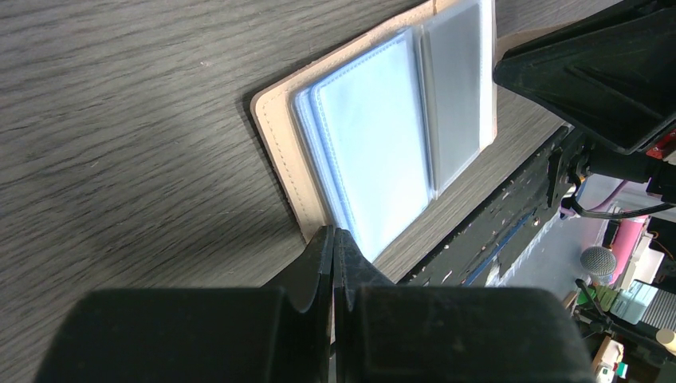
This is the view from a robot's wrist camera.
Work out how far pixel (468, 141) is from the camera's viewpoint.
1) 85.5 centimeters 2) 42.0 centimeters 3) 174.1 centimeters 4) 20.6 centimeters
4
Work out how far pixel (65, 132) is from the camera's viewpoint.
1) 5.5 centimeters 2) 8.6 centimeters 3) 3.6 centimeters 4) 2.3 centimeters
2
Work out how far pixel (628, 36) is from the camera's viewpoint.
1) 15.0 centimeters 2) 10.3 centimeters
1
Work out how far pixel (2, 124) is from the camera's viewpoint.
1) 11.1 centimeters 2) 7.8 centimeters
2
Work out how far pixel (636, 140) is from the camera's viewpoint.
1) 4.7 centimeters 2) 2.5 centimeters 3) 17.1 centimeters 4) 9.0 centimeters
3
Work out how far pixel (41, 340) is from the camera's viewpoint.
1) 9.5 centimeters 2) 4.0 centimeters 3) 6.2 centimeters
1
